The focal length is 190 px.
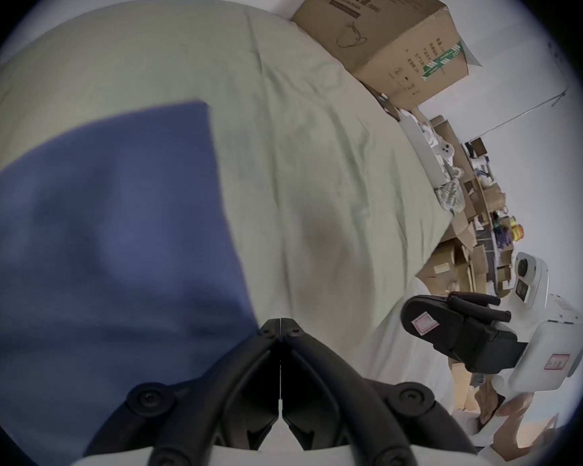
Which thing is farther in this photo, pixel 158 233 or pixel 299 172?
pixel 299 172

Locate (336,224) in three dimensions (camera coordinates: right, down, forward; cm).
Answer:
(4.5, -0.8, 19.0)

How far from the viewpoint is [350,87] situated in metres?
0.393

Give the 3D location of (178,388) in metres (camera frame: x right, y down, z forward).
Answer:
(-0.039, 0.055, 0.044)

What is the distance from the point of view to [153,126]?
114 mm

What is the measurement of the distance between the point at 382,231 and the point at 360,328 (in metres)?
0.129

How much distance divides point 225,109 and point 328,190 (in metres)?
0.136

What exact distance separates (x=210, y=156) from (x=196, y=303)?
0.363ft

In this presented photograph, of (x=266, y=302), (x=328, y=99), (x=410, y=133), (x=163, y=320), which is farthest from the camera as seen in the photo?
(x=410, y=133)

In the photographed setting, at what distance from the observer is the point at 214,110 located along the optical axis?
0.493 feet

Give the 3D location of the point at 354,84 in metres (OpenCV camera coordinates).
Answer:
(0.194, -0.440, 0.438)

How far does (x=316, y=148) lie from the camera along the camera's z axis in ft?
0.689

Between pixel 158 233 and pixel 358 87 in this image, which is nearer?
pixel 158 233

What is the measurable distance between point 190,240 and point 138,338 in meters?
0.074

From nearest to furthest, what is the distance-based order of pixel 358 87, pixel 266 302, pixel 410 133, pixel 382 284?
pixel 266 302 < pixel 382 284 < pixel 358 87 < pixel 410 133

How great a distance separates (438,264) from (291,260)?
128.2 centimetres

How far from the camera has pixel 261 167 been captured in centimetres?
16.0

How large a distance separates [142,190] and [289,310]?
0.140 m

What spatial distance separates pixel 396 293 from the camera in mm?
230

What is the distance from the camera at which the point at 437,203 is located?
1.707 ft

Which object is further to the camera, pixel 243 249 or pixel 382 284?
pixel 382 284

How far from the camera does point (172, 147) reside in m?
0.120

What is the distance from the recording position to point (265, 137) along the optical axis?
173mm
